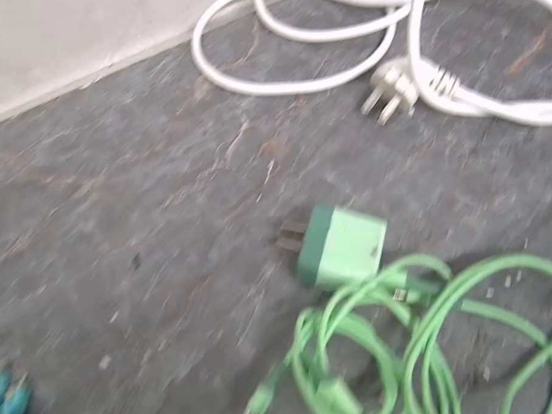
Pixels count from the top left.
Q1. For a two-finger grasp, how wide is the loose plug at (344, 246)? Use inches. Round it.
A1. 2 inches

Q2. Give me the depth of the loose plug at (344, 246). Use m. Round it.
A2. 0.23 metres

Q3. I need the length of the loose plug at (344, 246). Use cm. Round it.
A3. 7 centimetres

